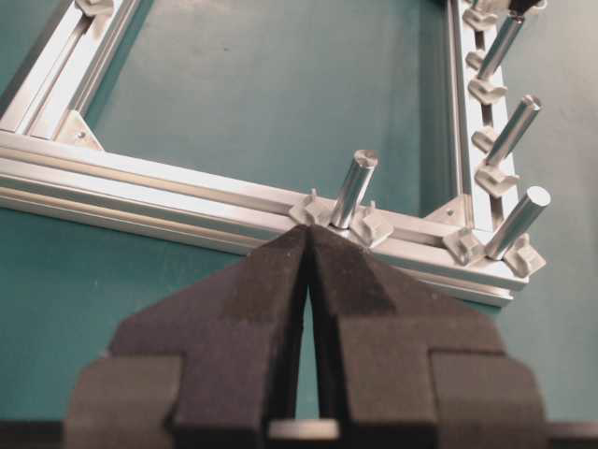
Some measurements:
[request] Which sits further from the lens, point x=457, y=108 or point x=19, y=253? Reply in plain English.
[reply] Point x=457, y=108 is more distant.
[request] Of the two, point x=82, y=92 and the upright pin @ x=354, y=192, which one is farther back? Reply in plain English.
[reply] Point x=82, y=92 is further.
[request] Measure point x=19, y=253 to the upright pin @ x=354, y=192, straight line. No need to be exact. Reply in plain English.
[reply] Around 178 mm.
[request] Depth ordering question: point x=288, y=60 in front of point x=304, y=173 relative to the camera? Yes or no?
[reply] No.
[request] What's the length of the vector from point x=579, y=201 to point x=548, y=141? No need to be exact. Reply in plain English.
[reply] That's roughly 56 mm.
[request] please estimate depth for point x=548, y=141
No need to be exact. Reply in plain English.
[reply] It's roughly 443 mm from the lens.
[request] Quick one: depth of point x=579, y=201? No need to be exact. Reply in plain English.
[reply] Approximately 412 mm.
